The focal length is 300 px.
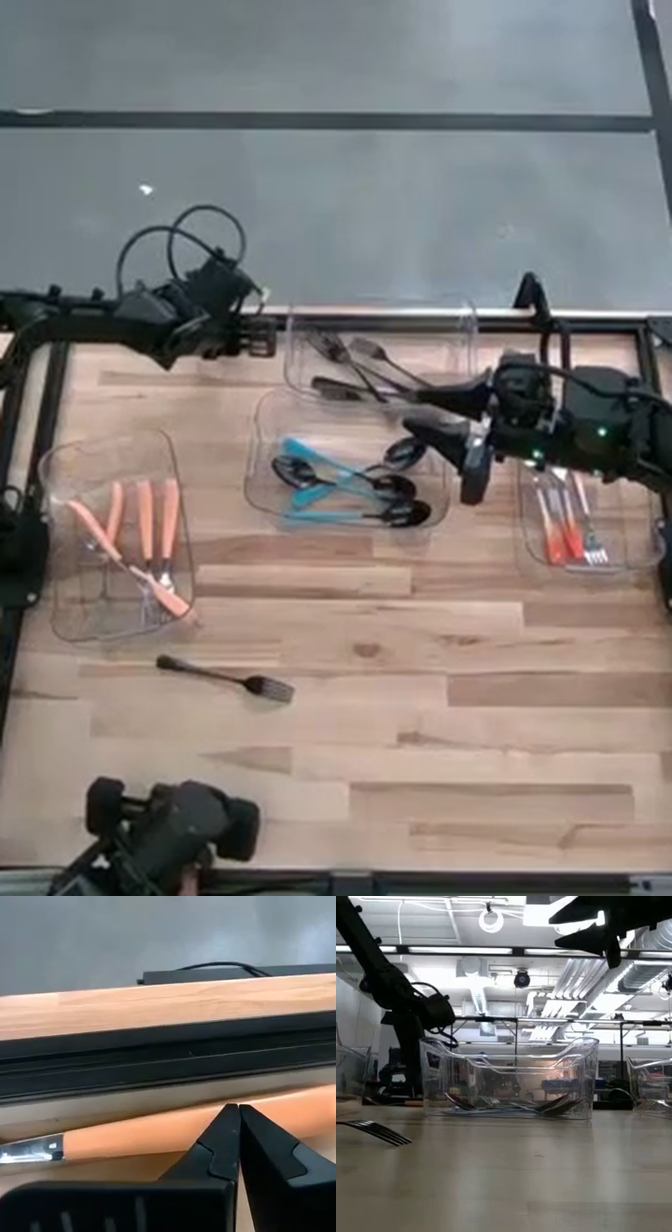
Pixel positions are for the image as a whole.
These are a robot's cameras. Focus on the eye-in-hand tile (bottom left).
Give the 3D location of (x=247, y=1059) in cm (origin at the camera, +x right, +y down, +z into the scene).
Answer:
(3.1, -0.2, 11.5)

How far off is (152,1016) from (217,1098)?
41 mm

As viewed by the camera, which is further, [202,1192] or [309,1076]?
[309,1076]

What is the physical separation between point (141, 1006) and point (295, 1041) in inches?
2.43

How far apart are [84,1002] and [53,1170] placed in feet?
0.206

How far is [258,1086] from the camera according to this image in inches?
4.71

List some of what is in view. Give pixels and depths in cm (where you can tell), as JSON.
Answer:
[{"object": "black rail", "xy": [210, 1050], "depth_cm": 11.3}, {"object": "orange handle", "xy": [303, 1109], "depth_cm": 10.7}, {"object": "orange-handled fork", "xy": [191, 1131]}]

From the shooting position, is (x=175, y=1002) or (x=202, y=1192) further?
(x=175, y=1002)

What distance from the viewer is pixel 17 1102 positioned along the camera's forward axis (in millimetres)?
120

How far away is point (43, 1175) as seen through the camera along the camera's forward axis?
0.116 meters

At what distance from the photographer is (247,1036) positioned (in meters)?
0.110

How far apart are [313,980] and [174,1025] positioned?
0.065m

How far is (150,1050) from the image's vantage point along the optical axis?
0.113 meters

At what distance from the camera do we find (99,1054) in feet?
0.371

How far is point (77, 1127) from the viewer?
0.391ft

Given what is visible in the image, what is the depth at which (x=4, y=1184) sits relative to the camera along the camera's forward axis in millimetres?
116

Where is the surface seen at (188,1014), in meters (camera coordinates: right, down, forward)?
(0.008, -0.019, 0.120)
